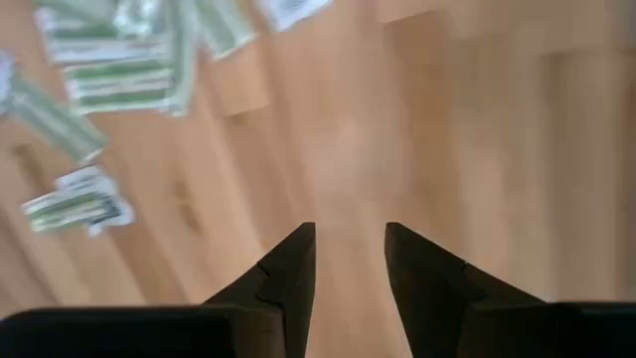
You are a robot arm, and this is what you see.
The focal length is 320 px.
I'm trying to tell which is farther from the camera, the point at (x=96, y=318) or the point at (x=535, y=242). Reply in plain English.
Answer: The point at (x=535, y=242).
how far away is the point at (x=55, y=87) from the camera in this shot
Report lengths in mm. Reply in plain English.
Answer: 238 millimetres or so.
Is the point at (x=350, y=337) more remote from the camera than the point at (x=587, y=236)?
Answer: yes
Tell me how far it is between the point at (x=587, y=236) and the point at (x=96, y=318). Report lengths in mm. Reply in plain English.
Answer: Roughly 307 millimetres in a straight line.
Distance from the point at (x=350, y=337) to the point at (x=257, y=84)? Report lengths in mm. Reply in plain English.
Answer: Roughly 235 millimetres.
Give the depth of the point at (x=257, y=84) relative to the camera. Report lengths in mm. Reply in plain English.
Answer: Depth: 225 millimetres.
